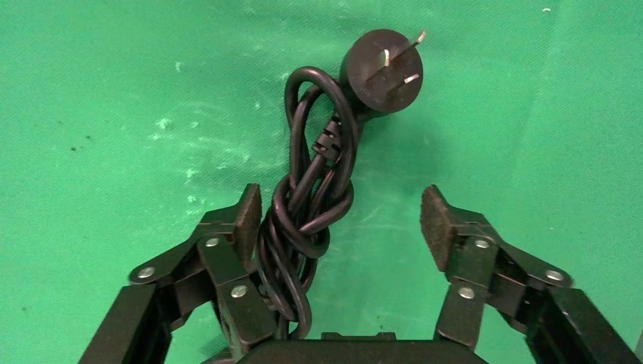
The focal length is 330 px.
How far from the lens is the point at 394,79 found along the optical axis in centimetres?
12.7

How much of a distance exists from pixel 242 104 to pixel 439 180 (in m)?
0.10

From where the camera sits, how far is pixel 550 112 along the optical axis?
0.16 m

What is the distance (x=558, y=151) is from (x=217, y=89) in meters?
0.17

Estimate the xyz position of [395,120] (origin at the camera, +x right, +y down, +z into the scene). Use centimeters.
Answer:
(3.5, -3.1, 15.6)

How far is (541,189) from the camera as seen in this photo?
0.554 feet

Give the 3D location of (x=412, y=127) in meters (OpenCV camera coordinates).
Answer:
(0.043, -0.028, 0.157)

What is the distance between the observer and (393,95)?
129mm

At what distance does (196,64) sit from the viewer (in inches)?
5.65

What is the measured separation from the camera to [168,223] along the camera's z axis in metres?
0.16

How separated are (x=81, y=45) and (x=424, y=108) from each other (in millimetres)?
153

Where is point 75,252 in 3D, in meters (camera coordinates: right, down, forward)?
(-0.118, 0.032, 0.157)

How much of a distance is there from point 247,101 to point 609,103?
0.577ft

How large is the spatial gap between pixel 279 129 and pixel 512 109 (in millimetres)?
113

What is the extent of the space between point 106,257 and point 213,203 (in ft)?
0.19

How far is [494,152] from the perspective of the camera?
0.535 feet

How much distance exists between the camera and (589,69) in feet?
0.52

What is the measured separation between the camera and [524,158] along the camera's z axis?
16.5cm
